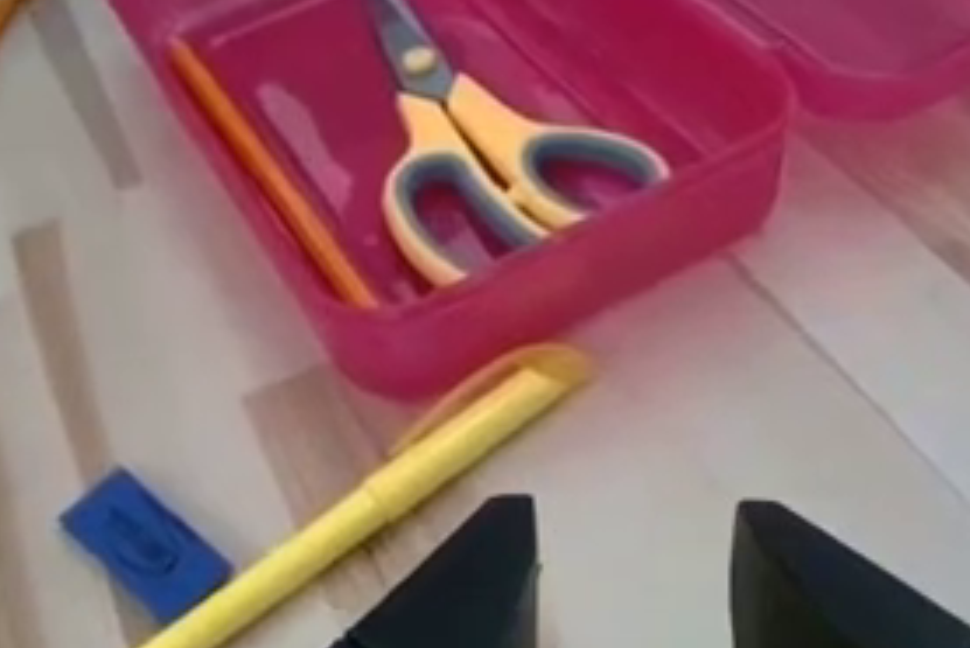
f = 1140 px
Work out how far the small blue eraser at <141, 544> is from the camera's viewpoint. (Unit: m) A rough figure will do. 0.26
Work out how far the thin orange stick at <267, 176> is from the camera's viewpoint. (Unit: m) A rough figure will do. 0.34
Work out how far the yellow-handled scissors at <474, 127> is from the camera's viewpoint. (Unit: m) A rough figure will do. 0.33
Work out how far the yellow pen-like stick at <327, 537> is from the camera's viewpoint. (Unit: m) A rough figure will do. 0.25
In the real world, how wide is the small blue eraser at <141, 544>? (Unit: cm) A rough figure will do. 2
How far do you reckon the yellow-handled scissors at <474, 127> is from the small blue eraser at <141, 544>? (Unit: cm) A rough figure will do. 15
